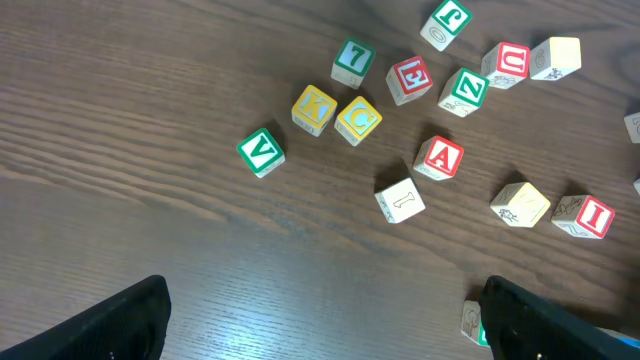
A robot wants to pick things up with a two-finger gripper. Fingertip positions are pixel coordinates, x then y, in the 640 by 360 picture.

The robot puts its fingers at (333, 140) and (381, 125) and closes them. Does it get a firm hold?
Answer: Yes

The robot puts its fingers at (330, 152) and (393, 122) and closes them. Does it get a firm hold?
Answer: Yes

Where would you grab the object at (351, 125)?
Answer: [[343, 156], [378, 104]]

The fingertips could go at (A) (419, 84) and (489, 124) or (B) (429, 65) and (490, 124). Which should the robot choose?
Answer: B

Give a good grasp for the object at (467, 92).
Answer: [[433, 84], [482, 108]]

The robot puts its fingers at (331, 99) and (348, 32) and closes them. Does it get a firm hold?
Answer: Yes

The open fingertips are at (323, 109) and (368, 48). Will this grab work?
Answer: No

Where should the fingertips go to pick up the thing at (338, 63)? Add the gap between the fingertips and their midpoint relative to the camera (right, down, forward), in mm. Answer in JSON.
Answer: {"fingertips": [[327, 56], [375, 80]], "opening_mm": 52, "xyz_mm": [28, -107, 311]}

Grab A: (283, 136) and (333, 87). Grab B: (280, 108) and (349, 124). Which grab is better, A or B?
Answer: A

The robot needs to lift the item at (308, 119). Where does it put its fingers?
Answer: [[313, 153], [315, 79]]

